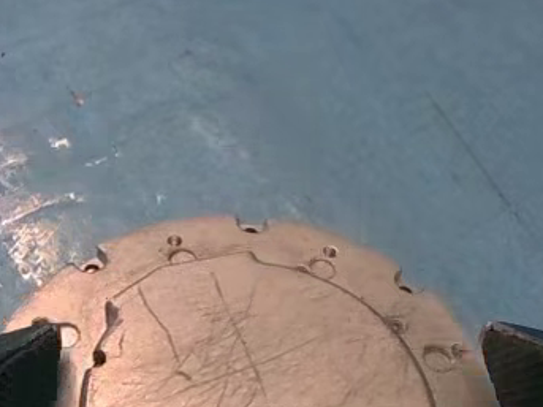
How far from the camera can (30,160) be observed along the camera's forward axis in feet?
0.620

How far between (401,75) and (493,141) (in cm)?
3.9

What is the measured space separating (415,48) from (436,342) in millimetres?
153

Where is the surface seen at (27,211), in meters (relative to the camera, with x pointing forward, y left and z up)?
(0.177, 0.071, -0.002)

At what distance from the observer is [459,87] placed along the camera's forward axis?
0.224 meters

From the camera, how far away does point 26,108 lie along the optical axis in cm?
20.2

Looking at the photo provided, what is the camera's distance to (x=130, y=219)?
178 mm

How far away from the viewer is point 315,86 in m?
0.218

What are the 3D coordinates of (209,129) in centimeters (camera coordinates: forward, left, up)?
(20.1, 2.0, 2.3)

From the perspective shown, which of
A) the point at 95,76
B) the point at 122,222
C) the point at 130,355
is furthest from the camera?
the point at 95,76

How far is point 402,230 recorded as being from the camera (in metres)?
0.185

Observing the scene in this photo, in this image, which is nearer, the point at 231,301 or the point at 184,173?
the point at 231,301

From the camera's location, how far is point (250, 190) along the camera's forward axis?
0.616 feet

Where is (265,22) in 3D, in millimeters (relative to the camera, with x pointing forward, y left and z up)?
(236, 3, 65)

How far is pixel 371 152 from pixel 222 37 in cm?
7.0

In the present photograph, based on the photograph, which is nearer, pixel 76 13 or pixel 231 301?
pixel 231 301

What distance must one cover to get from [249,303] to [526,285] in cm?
10.6

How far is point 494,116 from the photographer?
21.8 centimetres

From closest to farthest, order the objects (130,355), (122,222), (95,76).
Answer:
(130,355) < (122,222) < (95,76)

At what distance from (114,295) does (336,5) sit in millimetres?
174

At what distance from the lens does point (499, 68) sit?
233 millimetres

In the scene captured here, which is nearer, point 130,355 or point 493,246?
point 130,355

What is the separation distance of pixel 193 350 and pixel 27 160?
12.0 cm
